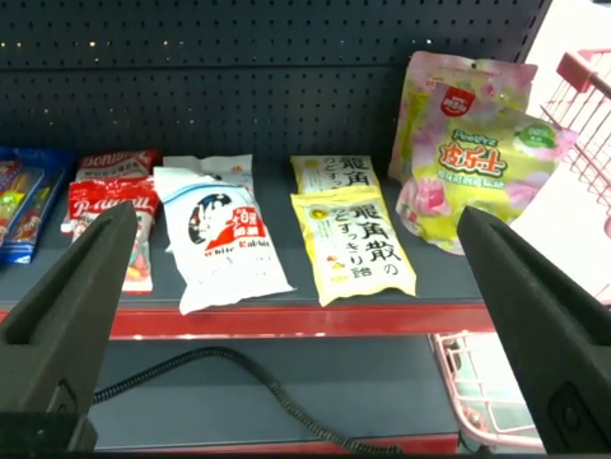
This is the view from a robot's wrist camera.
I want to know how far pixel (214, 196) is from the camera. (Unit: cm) approximately 50.1cm
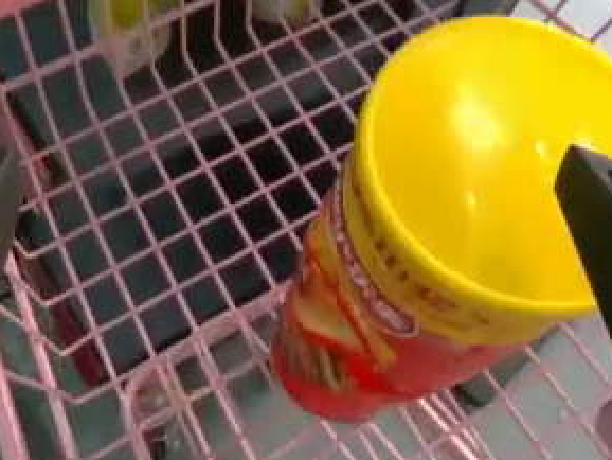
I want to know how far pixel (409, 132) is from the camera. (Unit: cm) approximately 15.1cm
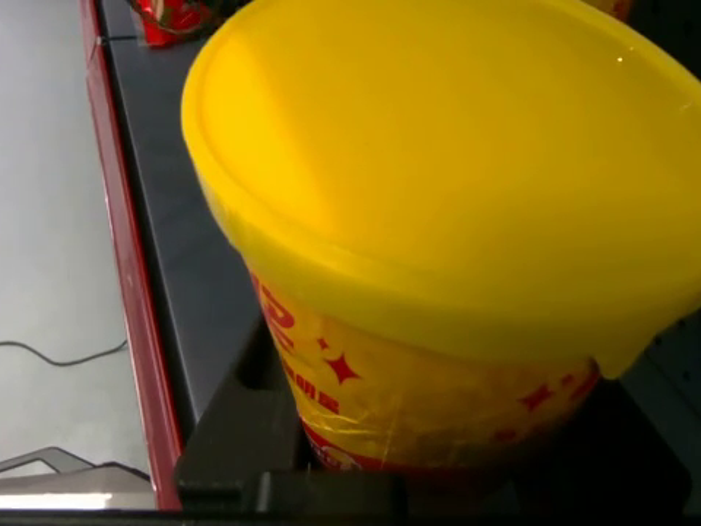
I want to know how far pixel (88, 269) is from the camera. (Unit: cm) approximately 127.2cm
